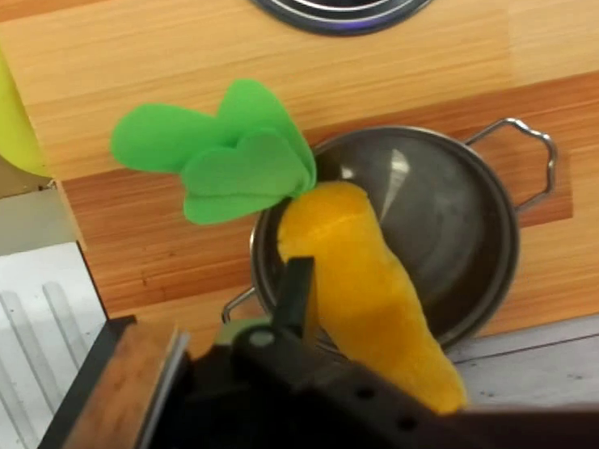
1. how much behind pixel (123, 260) is pixel (3, 192)
Spell it out.
Four inches.
2. How much distance lies between the counter at pixel (379, 69) and pixel (213, 326), point to point? Spell it out.
Five inches.
3. Taking 4 inches as the threshold, is the counter at pixel (379, 69) beyond it from the camera? Return a boolean.
True
4. Distance from pixel (123, 260) to pixel (465, 252)? Spell it out.
Five inches.
5. What's the depth to pixel (465, 252)? Spell it out.
Nine inches.
6. Give the 3D distance separating pixel (521, 73) and pixel (88, 45). Spell it out.
Six inches.
